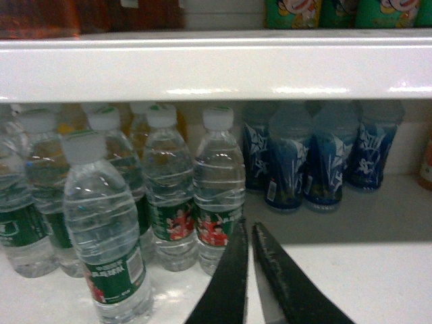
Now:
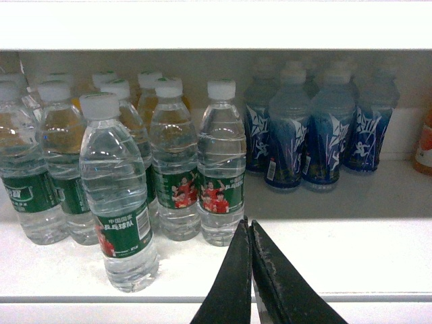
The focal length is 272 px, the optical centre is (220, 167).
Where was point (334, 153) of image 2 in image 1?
[337, 173]
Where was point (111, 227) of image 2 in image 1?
[99, 274]
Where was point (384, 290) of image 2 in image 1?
out of view
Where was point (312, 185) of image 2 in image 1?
[314, 205]
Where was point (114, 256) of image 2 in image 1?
[104, 302]
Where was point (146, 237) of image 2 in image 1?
[138, 280]
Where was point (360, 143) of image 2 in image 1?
[363, 160]
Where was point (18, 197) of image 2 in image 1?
[3, 231]
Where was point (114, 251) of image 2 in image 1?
[103, 297]
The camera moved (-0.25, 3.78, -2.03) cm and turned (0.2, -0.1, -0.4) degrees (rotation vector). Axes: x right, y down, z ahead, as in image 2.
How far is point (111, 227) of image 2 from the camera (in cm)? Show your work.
Match in image 1: (99, 274)
Lens distortion: small
Corrected for the turn = (99, 274) rotated by (-0.2, 0.1, 0.4) degrees = (99, 274)
Parallax in y = 274 - 227 = 47 px
Pixels from centre = 274 - 167 = 107 px
Depth = (focal length · move down - pixels from centre · move ahead) / parallax = (272 · 3.78 - 107 · (-2.03)) / 47 = (1028.16 - (-217.21)) / 47 = 1245.37 / 47 = 26.5 cm
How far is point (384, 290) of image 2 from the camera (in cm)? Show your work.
Match in image 1: out of view, so can't triangulate
Estimated depth ≈ 32.0 cm
